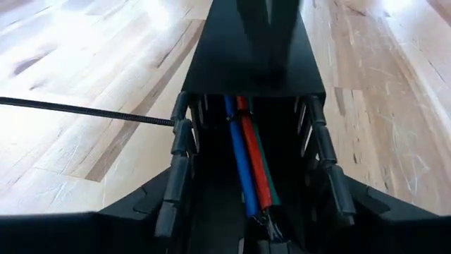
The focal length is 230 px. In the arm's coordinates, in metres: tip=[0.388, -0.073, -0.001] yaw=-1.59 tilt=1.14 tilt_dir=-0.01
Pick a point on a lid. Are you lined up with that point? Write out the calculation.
Lid: pixel (246, 57)
Going straight down, the gripper lands at: (248, 169)
Error right in the picture ≈ -0.002 m
Error up in the picture ≈ 0.028 m
Picture right, in the arm's axes = (cos(yaw), sin(yaw)) = (cos(-1.59), sin(-1.59)) = (-0.019, -1.000)
Picture up, in the arm's axes = (-sin(yaw), cos(yaw)) = (1.000, -0.019)
Move = error right × picture right + error up × picture up = -0.002 × (-0.019, -1.000) + 0.028 × (1.000, -0.019) = (0.028, 0.001) m
New position = tip + move = (0.388, -0.073) + (0.028, 0.001) = (0.416, -0.072) m
Distance to move = √(0.028² + 0.001²) = 0.028 m
Lined up (within 0.02 m)? 0.028 ≥ 0.02, so no
